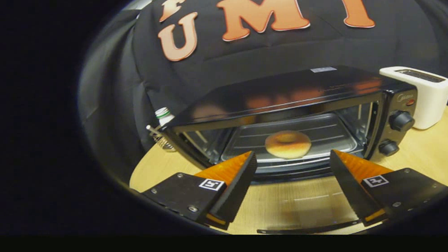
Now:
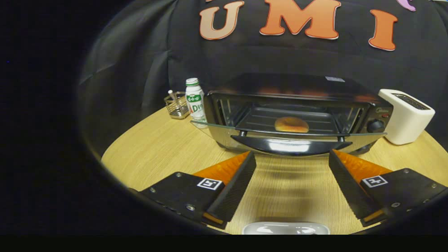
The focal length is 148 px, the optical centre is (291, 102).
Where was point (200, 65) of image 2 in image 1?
[179, 89]
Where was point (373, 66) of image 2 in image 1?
[358, 46]
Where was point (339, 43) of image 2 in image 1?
[314, 31]
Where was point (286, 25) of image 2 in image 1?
[249, 25]
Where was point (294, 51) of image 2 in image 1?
[268, 50]
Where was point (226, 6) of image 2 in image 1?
[180, 22]
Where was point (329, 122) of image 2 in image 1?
[335, 124]
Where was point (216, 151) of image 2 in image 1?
hidden
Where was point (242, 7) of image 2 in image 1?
[197, 18]
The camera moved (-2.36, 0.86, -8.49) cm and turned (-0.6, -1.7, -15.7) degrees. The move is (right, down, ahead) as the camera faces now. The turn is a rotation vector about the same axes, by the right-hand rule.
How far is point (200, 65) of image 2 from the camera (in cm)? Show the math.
Same point in image 1: (179, 89)
Lens distortion: too large to triangulate
Estimated depth ~ 73.0 cm
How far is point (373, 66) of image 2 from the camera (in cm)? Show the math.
Same point in image 1: (358, 46)
Lens distortion: too large to triangulate
Estimated depth ~ 67.2 cm
